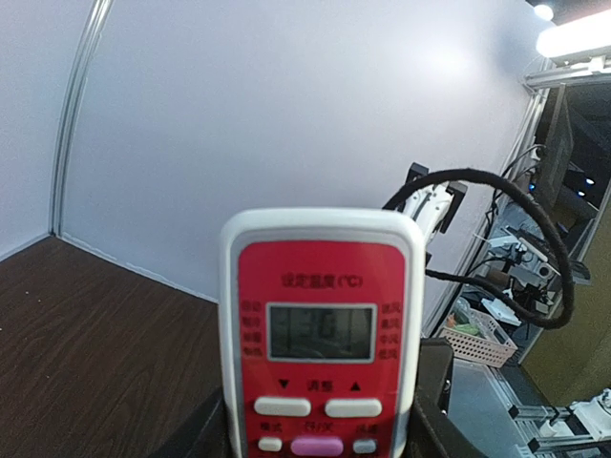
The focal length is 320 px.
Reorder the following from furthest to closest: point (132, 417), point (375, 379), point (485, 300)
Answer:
1. point (485, 300)
2. point (132, 417)
3. point (375, 379)

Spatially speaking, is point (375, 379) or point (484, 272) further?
point (484, 272)

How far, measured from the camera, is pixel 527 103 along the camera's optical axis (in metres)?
0.59

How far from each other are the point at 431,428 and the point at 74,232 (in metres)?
0.90

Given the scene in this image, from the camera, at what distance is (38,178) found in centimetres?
55.5

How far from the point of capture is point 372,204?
66.7 centimetres

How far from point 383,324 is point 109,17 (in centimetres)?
85.9

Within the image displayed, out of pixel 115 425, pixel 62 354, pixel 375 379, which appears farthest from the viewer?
pixel 62 354

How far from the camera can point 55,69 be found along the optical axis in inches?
19.03

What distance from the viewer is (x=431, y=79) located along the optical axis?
58.5cm

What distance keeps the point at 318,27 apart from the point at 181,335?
65.6cm

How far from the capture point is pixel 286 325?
0.253ft

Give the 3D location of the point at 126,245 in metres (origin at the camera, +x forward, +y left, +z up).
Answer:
(0.690, 0.454, -0.018)

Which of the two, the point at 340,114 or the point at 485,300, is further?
the point at 485,300

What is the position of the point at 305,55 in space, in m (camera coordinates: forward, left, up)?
(0.574, 0.017, 0.366)

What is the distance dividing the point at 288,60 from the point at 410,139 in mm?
296

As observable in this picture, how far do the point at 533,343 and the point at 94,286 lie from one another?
313.6 centimetres

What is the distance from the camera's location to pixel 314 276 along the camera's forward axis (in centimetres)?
7.7

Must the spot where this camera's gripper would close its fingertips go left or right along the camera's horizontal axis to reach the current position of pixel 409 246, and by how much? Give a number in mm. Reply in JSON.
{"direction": "right", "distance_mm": 22}

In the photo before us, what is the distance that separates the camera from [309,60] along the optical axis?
0.58m

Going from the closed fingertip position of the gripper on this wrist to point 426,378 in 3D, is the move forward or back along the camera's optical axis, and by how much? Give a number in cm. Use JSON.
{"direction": "forward", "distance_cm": 5.5}

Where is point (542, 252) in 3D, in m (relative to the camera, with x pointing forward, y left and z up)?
(0.526, -0.453, -0.028)

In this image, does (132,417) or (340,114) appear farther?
(340,114)

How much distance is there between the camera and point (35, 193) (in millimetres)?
557

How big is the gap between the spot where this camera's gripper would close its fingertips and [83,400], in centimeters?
42.8

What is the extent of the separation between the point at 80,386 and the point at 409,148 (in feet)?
2.38

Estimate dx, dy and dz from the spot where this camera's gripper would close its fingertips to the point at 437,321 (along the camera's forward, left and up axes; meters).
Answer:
(0.654, -0.310, -0.154)
